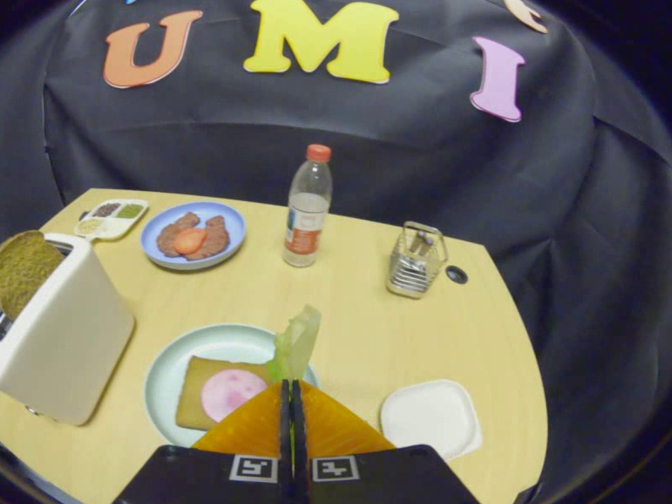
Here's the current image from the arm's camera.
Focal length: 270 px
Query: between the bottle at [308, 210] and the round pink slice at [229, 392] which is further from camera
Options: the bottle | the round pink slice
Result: the bottle
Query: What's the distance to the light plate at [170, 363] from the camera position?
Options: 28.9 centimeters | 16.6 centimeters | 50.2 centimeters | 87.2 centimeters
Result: 28.9 centimeters
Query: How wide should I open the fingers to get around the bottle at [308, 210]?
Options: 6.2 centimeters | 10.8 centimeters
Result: 6.2 centimeters
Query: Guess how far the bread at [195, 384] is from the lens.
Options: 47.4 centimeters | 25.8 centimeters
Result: 25.8 centimeters
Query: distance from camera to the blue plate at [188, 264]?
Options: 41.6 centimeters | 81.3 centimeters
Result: 41.6 centimeters
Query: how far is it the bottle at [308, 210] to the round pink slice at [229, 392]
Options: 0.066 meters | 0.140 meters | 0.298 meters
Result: 0.298 meters
